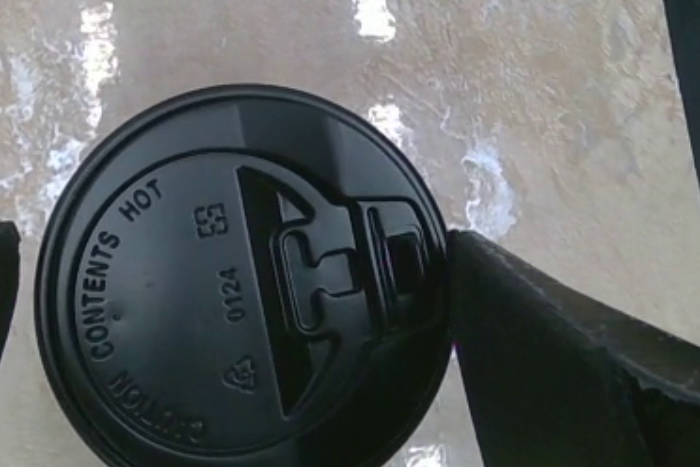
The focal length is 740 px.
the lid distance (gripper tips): 0.01m
